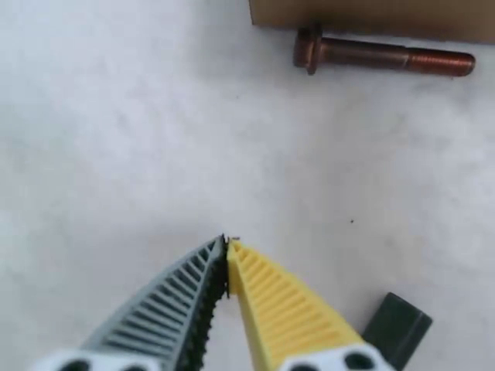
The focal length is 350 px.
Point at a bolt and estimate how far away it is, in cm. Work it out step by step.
Position in the image: (383, 56)
Opposite edges: (294, 50), (465, 52)
Size in the image = sqrt((465 - 294)**2 + (52 - 50)**2) = 171 px
Physical size ~ 6.9 cm
Distance from the camera = focal length * physical size / size in the image = 350 * 6.9 / 171 = 14.1 cm
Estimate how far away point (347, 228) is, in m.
0.144
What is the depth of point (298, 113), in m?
0.149
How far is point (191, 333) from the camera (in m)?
0.089
